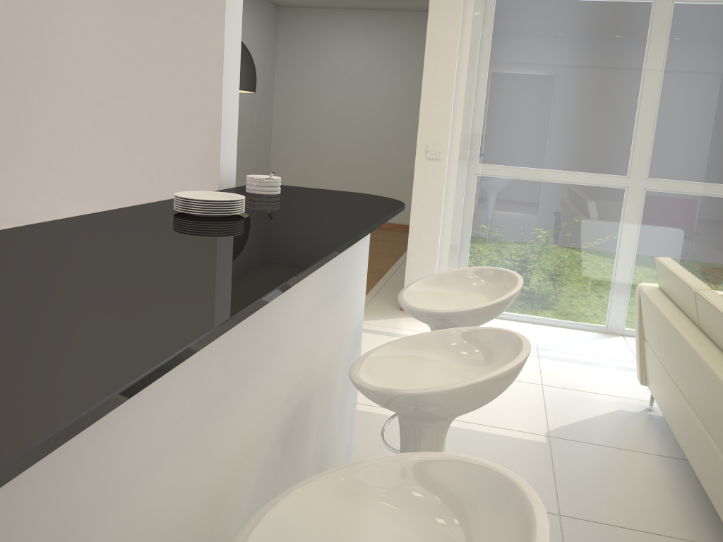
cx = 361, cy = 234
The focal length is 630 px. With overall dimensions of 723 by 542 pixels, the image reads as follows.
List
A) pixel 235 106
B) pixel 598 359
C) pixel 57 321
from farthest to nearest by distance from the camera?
1. pixel 598 359
2. pixel 235 106
3. pixel 57 321

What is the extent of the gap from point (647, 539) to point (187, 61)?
8.52 feet

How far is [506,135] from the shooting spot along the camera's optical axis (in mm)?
5032

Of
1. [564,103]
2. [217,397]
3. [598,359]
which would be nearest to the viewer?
[217,397]

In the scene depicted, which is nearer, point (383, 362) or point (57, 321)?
point (57, 321)

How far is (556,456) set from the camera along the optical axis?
303 cm

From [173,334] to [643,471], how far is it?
283 centimetres

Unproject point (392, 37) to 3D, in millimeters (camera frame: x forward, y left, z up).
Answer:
(9083, -446, 2854)

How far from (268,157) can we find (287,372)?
8368 millimetres

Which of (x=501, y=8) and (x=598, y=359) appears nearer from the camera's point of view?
(x=598, y=359)

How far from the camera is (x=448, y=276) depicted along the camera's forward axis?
2.48 m

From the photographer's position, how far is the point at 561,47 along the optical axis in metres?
4.84

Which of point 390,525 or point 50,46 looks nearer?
point 390,525

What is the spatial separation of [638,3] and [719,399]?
3483mm

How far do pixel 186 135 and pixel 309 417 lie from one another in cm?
127

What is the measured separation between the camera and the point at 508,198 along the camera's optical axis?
5.10 m

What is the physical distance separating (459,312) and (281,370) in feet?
2.47

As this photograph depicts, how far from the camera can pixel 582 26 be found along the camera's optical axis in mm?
4787

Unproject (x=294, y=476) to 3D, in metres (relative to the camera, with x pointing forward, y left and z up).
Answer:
(1.74, 0.19, -0.67)

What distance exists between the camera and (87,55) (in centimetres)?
254

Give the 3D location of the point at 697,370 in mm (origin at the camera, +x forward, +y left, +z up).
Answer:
(2449, -1318, -533)

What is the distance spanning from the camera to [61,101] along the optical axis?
8.54 ft

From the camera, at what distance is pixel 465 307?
2.26 meters
